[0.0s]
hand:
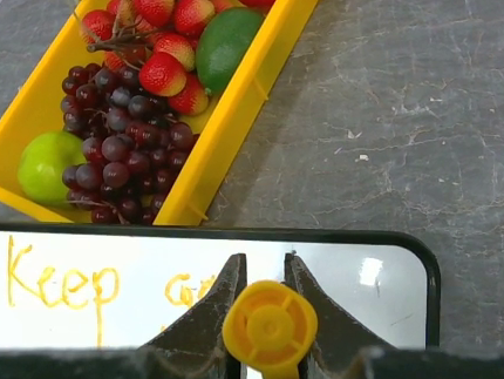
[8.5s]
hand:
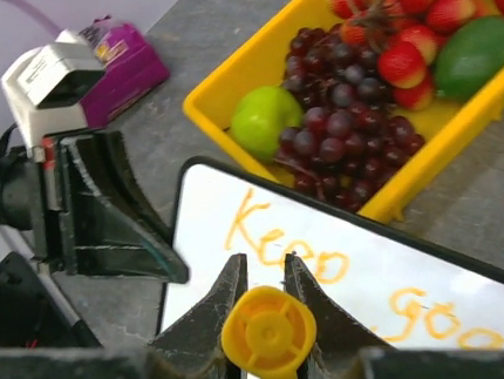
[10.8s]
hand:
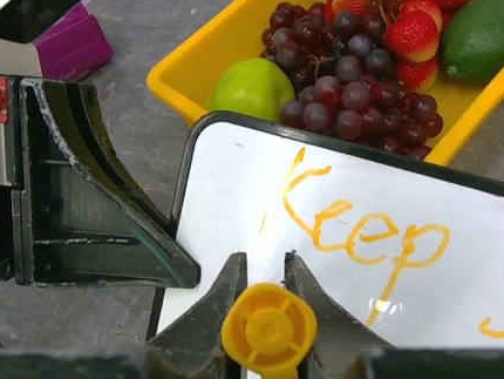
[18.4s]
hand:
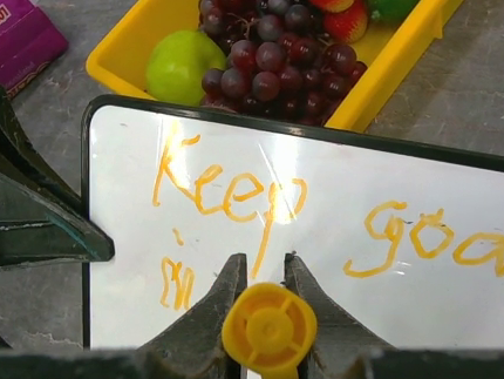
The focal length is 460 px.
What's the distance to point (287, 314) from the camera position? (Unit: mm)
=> 82 millimeters
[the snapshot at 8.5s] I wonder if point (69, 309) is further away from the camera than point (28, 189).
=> yes
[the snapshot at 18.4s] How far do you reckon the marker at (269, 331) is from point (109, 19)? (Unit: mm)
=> 539 millimeters
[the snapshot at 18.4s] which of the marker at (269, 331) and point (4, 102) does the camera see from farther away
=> point (4, 102)
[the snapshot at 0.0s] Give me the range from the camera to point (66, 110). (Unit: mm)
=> 448 millimeters
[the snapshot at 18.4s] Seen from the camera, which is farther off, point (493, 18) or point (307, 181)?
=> point (493, 18)
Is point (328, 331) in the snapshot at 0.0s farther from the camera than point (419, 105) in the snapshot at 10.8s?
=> no
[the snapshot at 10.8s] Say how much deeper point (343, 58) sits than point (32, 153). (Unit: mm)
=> 142 millimeters
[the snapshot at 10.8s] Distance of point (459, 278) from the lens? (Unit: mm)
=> 189 millimeters
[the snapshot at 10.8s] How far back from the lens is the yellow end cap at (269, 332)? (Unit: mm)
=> 78 millimeters
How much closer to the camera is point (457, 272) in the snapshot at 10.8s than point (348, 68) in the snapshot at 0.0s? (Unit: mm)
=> 233 millimeters
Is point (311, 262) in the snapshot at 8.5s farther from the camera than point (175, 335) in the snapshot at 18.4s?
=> yes
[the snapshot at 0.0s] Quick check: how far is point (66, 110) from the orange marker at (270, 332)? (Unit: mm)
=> 422 millimeters
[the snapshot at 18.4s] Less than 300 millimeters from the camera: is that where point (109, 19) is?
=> no
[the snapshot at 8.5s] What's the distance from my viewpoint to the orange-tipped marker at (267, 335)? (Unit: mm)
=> 78 millimeters
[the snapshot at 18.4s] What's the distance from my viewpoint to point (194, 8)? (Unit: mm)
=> 455 millimeters
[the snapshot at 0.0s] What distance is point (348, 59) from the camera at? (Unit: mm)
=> 426 millimeters
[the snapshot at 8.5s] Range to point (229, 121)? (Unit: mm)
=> 509 millimeters
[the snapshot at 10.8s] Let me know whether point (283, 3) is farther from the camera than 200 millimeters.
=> yes
